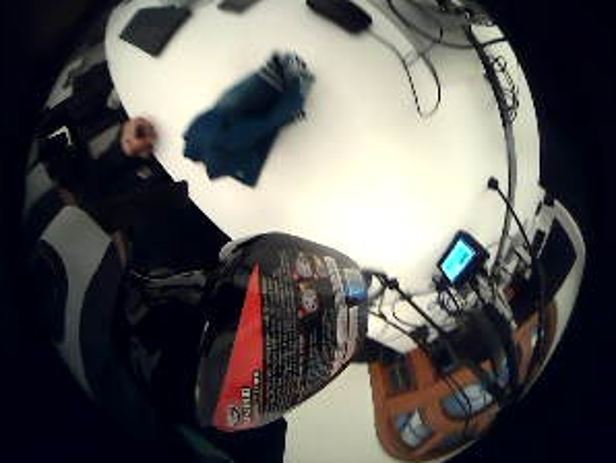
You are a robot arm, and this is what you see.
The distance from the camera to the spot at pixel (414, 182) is 10 in.
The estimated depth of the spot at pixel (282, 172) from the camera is 9 in.
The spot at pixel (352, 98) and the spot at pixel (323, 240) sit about 10 in from each other.
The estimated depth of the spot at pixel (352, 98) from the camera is 7 in.
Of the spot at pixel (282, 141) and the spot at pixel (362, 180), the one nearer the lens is the spot at pixel (282, 141).
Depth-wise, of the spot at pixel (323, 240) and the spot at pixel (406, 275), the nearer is the spot at pixel (323, 240).
